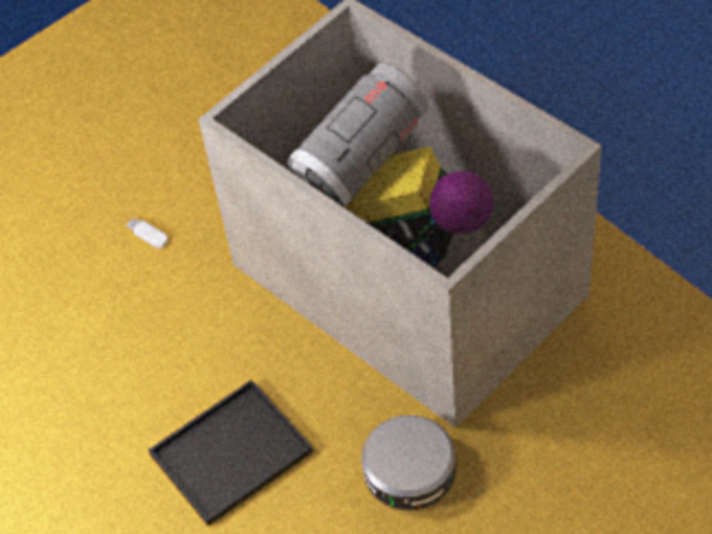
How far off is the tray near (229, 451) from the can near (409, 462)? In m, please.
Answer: 0.2 m
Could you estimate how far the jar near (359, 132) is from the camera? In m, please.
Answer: 1.4 m
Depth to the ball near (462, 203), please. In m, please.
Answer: 1.3 m
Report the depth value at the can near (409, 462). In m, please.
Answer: 1.4 m
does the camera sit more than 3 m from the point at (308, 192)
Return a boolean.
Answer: false
